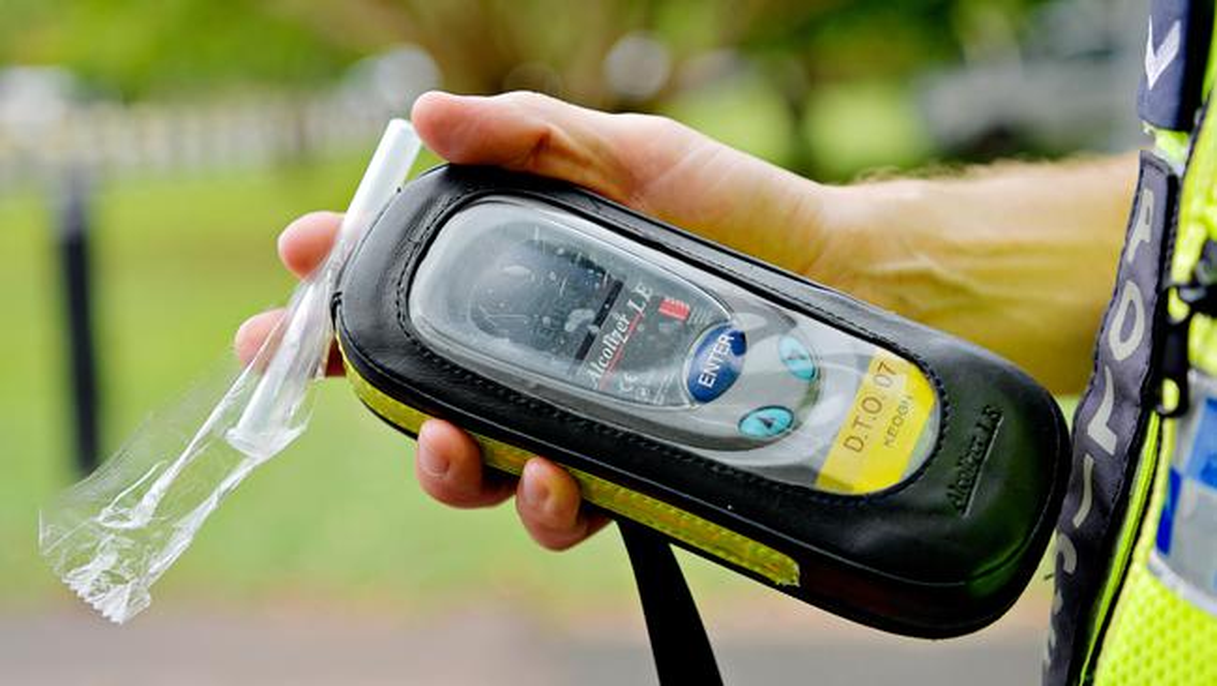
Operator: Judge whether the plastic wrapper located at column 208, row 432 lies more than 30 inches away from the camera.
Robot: no
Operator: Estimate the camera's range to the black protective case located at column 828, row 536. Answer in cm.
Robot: 52.3 centimeters
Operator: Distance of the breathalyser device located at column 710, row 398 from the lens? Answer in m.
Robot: 0.551 meters
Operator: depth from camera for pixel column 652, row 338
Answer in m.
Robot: 0.564 meters
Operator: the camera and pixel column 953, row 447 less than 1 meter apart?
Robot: yes
